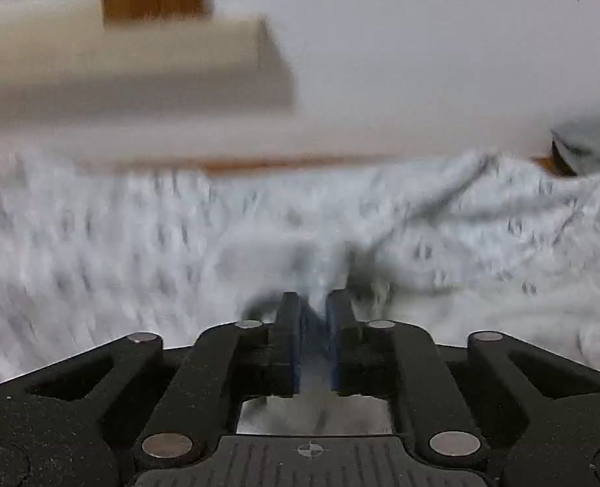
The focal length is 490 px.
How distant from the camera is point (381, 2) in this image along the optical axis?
0.302 meters

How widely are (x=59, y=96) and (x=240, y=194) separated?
17.8cm

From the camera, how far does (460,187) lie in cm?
25.6

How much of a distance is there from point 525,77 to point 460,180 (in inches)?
6.13

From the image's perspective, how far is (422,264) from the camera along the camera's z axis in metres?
0.239

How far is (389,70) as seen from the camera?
13.16 inches

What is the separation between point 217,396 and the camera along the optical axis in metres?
0.073

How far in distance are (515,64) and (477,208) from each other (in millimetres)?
155

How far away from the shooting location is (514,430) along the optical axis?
0.214 ft

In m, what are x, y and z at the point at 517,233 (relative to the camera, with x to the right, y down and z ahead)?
(0.128, -0.004, 0.269)

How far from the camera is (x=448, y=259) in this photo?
244 millimetres

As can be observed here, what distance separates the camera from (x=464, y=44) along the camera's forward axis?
1.060ft

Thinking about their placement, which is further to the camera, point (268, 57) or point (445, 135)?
point (445, 135)

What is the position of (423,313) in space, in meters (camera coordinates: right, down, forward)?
(0.058, 0.034, 0.224)

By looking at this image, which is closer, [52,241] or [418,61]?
[52,241]

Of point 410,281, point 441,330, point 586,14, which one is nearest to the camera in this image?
point 441,330

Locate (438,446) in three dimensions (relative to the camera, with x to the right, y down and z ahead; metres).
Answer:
(0.018, 0.027, 0.058)

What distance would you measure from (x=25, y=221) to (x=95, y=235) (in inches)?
2.37

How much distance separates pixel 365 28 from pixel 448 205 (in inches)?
5.76

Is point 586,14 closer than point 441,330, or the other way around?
point 441,330

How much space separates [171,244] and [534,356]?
0.699 feet

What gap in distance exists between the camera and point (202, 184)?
294mm

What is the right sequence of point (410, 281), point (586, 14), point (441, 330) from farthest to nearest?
1. point (586, 14)
2. point (410, 281)
3. point (441, 330)
